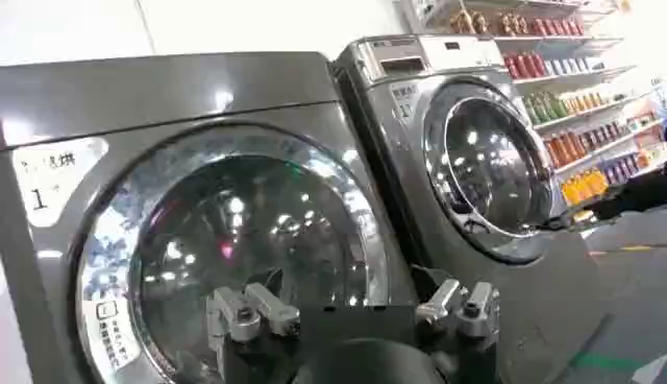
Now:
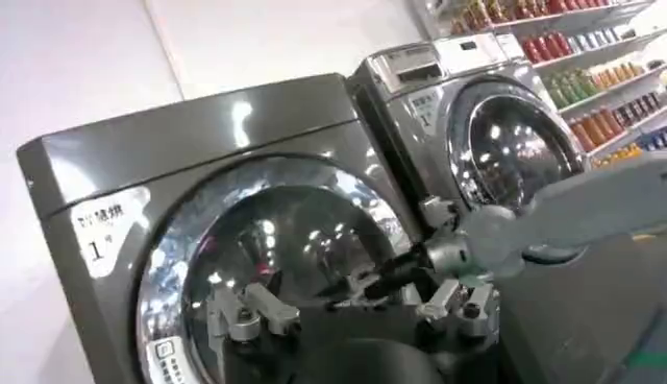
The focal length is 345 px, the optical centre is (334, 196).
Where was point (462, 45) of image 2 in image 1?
[446, 44]
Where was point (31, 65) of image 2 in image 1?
out of view
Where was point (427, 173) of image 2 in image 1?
[403, 166]
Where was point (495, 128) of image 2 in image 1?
[472, 132]
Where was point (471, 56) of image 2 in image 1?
[454, 56]
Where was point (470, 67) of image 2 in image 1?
[452, 66]
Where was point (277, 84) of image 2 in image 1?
[258, 53]
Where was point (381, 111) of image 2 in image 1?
[362, 97]
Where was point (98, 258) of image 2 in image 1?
[40, 207]
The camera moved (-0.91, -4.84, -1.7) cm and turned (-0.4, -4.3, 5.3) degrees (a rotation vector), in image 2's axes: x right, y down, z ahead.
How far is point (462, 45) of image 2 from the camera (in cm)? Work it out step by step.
Match in image 1: (446, 44)
Lens distortion: small
Corrected for the turn = (446, 44) rotated by (0.4, 4.3, -5.3) degrees = (461, 26)
Shift in y = 26 - 45 = -19 px
Pixels from centre = 26 - 196 = -170 px
Depth = (focal length × move down - pixels from centre × move ahead) / shift = (345 × (-4.84) - (-170) × (-1.7)) / (-19) = (-1669.8 - 289) / (-19) = -1958.8 / (-19) = 103.1 cm
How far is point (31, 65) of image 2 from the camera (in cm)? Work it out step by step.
Match in image 1: out of view, so can't triangulate
Depth ≈ 140.6 cm
